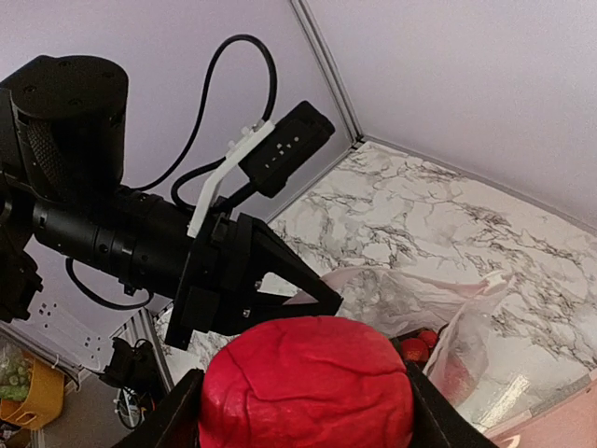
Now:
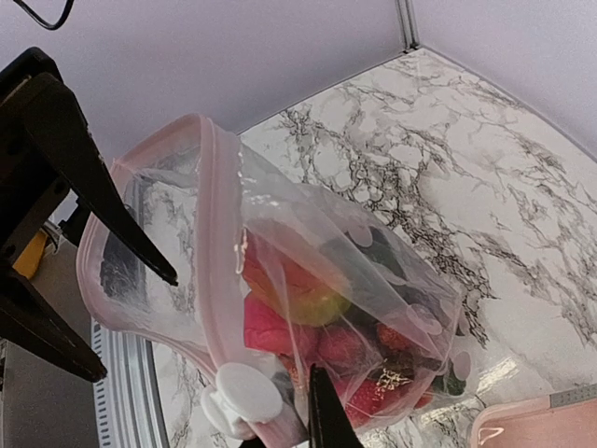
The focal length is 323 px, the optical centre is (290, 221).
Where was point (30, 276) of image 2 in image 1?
[56, 416]
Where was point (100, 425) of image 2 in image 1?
out of view
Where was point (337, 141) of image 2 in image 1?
[316, 252]
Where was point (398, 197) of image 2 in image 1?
[379, 291]
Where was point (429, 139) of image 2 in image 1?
[393, 232]
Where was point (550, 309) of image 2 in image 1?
[522, 342]
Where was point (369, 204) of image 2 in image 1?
[358, 303]
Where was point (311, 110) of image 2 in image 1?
[286, 226]
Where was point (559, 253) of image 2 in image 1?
[518, 296]
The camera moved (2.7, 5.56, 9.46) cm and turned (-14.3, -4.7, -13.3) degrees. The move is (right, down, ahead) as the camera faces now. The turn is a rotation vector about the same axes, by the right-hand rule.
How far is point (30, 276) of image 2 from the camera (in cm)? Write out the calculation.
Same point in image 1: (56, 416)
Lens distortion: too large to triangulate
Depth by eye ≈ 63.3 cm
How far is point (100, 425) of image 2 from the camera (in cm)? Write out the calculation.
Same point in image 1: out of view, so can't triangulate
Depth by eye ≈ 35.7 cm
